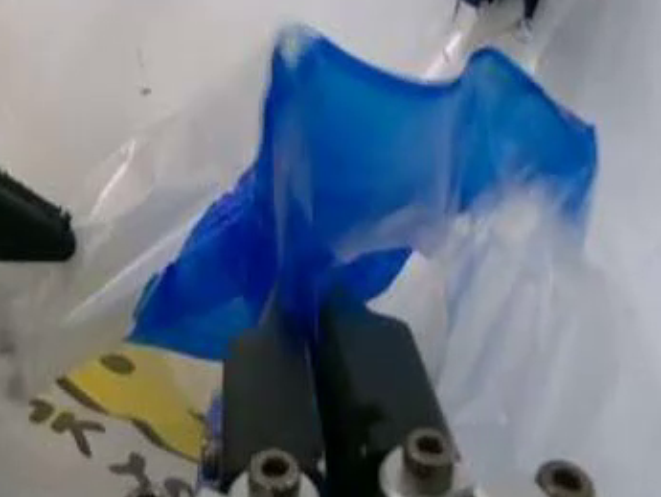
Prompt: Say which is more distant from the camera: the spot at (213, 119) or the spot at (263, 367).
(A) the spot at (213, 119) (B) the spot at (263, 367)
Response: A

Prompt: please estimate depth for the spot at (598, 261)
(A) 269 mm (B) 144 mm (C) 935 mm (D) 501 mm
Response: A

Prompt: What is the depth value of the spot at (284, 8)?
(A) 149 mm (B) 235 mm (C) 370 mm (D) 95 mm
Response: C

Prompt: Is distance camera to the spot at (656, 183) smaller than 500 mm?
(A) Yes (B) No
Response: A

